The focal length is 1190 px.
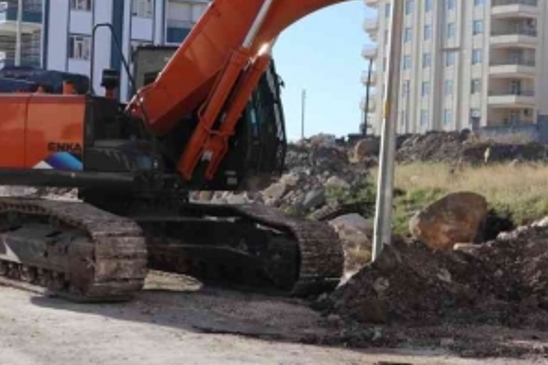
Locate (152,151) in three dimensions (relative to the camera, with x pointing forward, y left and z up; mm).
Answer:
(14728, 1467, 381)

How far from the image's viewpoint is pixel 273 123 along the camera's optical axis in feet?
50.4

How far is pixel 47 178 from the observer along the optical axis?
48.6 feet

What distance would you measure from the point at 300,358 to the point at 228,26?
5306 mm

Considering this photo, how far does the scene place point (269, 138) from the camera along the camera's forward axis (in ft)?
50.0

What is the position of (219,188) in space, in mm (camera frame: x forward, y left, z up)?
(15235, 685, -72)

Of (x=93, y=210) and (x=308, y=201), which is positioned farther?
(x=308, y=201)

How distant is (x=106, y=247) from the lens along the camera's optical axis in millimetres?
13055

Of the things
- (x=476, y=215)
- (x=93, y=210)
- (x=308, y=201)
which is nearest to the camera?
(x=93, y=210)

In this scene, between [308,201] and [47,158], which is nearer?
[47,158]

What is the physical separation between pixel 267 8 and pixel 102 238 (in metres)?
3.20

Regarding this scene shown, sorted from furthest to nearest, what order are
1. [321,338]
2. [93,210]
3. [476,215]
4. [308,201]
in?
1. [308,201]
2. [476,215]
3. [93,210]
4. [321,338]

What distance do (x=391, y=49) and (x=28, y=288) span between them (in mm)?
5582

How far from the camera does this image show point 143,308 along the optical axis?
13183 millimetres

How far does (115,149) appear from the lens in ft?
47.9

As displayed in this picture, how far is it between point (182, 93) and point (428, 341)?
5070 mm

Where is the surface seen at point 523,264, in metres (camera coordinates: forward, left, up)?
(13.99, -2.96, -0.97)

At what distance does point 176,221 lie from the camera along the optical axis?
15.5 meters

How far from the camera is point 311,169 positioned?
110 feet

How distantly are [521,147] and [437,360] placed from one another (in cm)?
2602

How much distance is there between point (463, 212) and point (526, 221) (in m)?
1.57

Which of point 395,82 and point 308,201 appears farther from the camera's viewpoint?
point 308,201

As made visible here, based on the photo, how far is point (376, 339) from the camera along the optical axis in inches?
442
